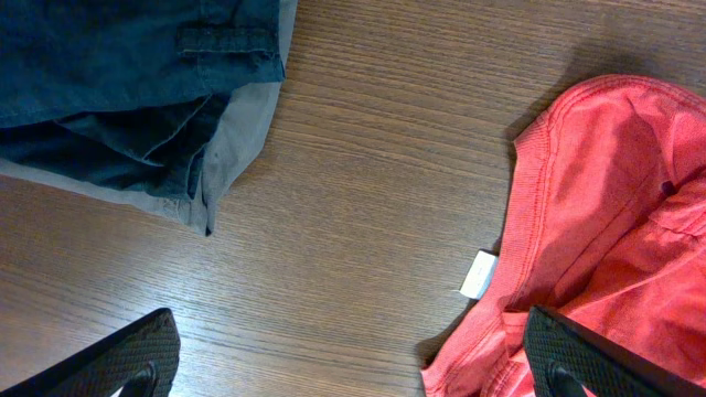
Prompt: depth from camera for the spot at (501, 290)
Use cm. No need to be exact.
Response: 24cm

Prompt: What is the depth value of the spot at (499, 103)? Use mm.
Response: 206mm

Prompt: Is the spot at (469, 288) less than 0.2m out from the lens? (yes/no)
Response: no

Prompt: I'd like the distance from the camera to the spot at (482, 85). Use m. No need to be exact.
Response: 0.20m

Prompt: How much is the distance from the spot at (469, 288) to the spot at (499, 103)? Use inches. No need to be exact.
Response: 5in

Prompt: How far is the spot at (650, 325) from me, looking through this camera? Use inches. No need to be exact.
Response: 9in

